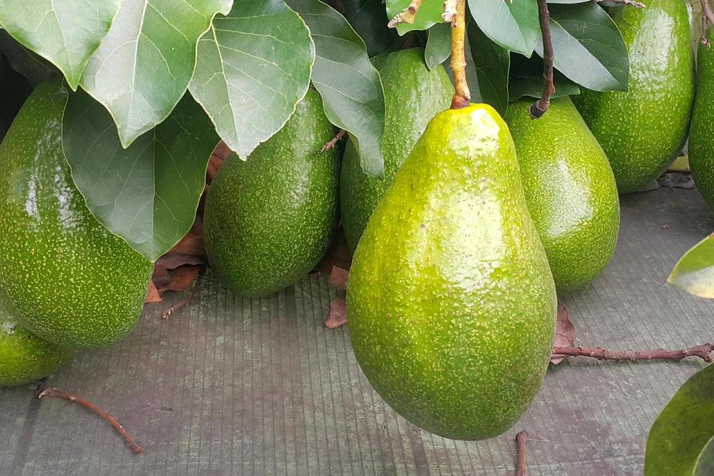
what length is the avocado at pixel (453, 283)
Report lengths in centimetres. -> 13.8cm
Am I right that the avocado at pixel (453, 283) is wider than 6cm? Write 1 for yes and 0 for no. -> 1
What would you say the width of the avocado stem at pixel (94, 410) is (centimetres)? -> 0.3cm
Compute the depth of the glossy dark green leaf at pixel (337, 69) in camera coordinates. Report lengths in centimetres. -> 50.1cm
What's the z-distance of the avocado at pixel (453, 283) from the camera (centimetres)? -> 41.1cm
